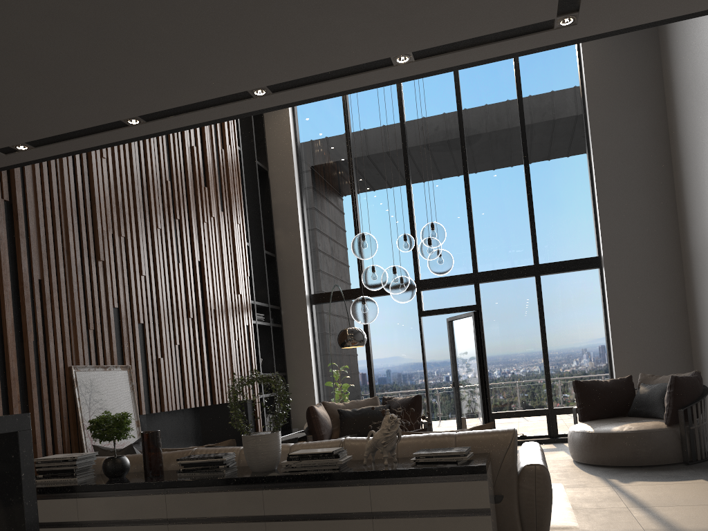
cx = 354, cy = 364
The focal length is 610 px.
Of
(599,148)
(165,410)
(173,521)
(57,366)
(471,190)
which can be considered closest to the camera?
(173,521)

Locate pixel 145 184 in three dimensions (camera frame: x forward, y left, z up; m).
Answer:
(5.87, 2.02, 1.74)

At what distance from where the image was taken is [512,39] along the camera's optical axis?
2783 mm

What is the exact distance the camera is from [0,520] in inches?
69.5

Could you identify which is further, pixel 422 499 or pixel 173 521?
pixel 173 521

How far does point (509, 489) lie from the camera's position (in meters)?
3.22

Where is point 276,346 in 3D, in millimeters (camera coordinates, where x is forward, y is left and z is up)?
(9403, 1209, 279)

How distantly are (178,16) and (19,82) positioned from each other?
922 mm

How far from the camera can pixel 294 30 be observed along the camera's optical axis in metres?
2.55

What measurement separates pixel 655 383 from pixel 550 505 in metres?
4.55

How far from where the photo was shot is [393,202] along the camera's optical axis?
9.22 meters

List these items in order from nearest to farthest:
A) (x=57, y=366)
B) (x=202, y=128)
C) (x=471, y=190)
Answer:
(x=57, y=366)
(x=202, y=128)
(x=471, y=190)

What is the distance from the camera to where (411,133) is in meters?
9.15

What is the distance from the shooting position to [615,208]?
815cm

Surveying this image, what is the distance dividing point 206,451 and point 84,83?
2090mm

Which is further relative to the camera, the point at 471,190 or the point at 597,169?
the point at 471,190

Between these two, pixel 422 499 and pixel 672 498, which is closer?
pixel 422 499

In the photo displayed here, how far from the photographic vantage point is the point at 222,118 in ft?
10.9

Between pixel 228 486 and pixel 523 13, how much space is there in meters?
2.63

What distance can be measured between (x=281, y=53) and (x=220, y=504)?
2.23 metres

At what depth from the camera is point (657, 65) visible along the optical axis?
315 inches

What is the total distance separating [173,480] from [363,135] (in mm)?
7436

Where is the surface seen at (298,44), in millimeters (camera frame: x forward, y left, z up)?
(2660, 245, 1404)
